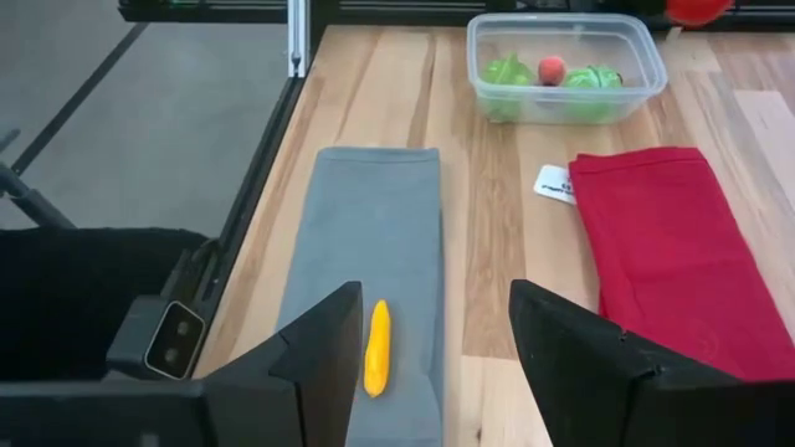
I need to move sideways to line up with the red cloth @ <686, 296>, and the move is 7.6 inches right.
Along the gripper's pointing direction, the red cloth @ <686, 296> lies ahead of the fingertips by 6.0 inches.
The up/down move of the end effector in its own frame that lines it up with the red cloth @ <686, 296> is 3.6 inches down.
